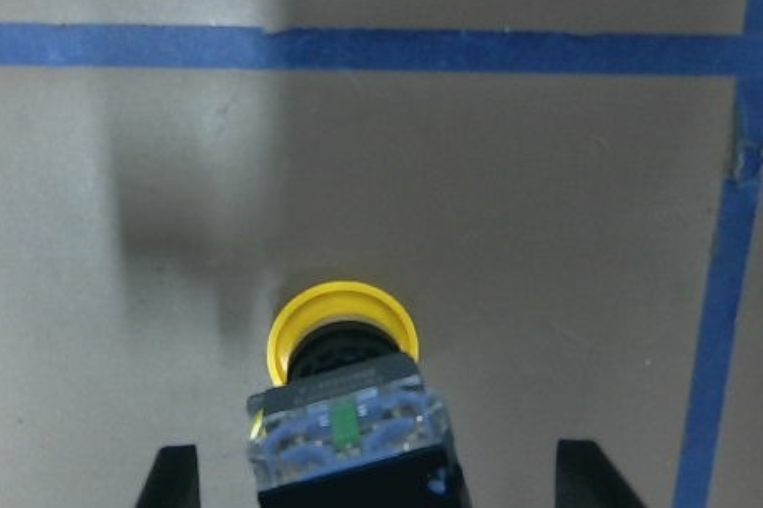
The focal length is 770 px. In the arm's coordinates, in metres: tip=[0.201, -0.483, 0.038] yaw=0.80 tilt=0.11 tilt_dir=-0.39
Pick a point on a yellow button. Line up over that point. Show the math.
Yellow button: at (343, 428)
Spot straight below the gripper: (373, 475)
Offset right in the picture ≈ -0.007 m
Offset up in the picture ≈ 0.018 m
Picture right, in the arm's axes = (cos(yaw), sin(yaw)) = (cos(0.80), sin(0.80)) = (0.697, 0.717)
Picture up, in the arm's axes = (-sin(yaw), cos(yaw)) = (-0.717, 0.697)
Move = offset right * picture right + offset up * picture up = -0.007 * (0.697, 0.717) + 0.018 * (-0.717, 0.697) = (-0.018, 0.008) m
New position = tip + move = (0.201, -0.483) + (-0.018, 0.008) = (0.183, -0.475) m
Length of the move = sqrt((-0.018)^2 + 0.008^2) = 0.01970 m
Lined up to begin with (within 0.02 m)? 0.01970 < 0.02, so yes
